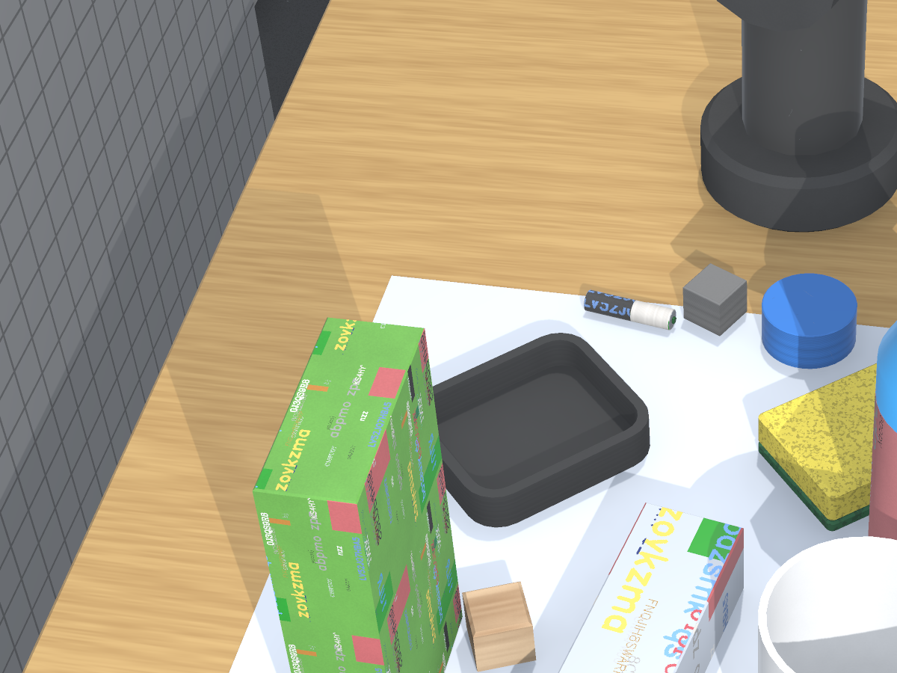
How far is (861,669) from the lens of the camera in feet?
3.04

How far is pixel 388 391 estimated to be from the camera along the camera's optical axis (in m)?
0.85

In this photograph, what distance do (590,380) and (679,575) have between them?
0.529 feet

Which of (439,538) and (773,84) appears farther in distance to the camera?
(773,84)

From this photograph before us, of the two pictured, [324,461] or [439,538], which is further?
[439,538]

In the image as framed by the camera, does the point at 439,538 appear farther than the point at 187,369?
No

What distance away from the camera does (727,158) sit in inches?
45.27

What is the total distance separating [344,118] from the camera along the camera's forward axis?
125.9 centimetres

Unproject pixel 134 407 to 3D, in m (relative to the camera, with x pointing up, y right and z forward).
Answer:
(-0.046, -0.202, 1.488)

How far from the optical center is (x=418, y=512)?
35.32 inches

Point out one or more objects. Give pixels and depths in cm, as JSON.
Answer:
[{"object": "tray", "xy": [536, 428], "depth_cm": 106.6}, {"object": "battery", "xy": [630, 309], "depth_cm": 111.1}]

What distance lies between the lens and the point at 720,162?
45.36 inches

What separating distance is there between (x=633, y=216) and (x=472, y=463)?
190 mm

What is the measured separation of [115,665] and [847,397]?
0.34 metres

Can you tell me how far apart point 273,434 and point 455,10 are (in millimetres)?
346

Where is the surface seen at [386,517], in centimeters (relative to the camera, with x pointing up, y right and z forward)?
(-6.7, -2.3, 85.3)

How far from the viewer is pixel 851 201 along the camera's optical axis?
3.747ft

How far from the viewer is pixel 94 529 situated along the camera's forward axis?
1049 mm
